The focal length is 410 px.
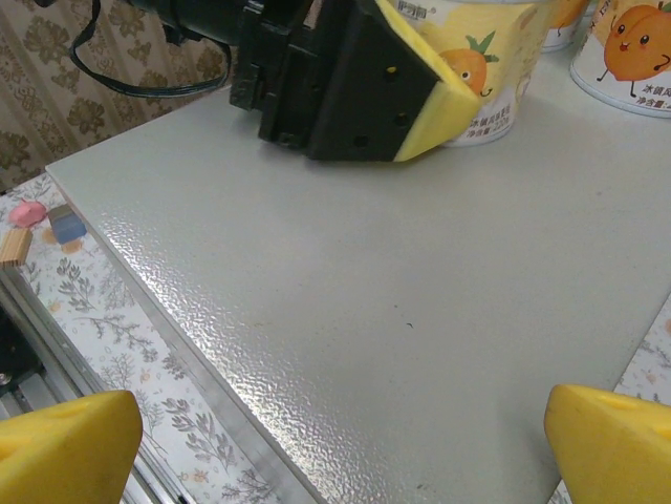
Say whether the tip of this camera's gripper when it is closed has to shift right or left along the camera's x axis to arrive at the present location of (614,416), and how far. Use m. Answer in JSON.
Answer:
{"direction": "right", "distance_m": 0.049}

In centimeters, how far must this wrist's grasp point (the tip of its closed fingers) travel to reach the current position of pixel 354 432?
1.9

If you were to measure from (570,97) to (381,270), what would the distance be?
0.519 ft

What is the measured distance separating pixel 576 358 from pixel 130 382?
1.577 ft

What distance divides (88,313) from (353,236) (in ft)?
1.653

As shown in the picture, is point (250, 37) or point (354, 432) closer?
point (354, 432)

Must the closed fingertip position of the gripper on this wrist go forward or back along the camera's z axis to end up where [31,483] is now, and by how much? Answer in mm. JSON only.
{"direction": "back", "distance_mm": 30}

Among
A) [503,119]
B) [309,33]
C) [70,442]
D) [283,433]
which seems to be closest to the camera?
[70,442]

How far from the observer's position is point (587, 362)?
0.120 metres

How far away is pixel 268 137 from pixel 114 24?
755 millimetres

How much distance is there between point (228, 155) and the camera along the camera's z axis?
7.01 inches

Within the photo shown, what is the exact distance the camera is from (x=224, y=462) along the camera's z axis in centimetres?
41.8

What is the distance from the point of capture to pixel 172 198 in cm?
16.1

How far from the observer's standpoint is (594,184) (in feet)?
0.560

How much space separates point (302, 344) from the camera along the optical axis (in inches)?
4.83

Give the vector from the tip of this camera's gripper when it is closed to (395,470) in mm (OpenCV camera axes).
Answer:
(13, 19, 8)

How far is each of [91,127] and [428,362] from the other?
2.876ft

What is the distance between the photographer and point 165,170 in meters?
0.171

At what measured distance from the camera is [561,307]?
13.2 centimetres

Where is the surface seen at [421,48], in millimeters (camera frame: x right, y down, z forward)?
(29, -70, 140)

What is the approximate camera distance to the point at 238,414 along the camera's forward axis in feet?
0.380

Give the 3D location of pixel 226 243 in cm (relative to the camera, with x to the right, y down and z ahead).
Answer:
(-4.0, -0.3, 14.7)

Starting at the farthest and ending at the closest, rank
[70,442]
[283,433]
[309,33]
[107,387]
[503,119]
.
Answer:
[107,387] → [503,119] → [309,33] → [283,433] → [70,442]

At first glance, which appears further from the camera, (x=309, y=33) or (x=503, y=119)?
(x=503, y=119)

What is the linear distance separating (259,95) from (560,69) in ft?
0.584

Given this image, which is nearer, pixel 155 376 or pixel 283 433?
pixel 283 433

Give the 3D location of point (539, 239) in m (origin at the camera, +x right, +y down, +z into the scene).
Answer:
(0.074, -0.004, 0.150)
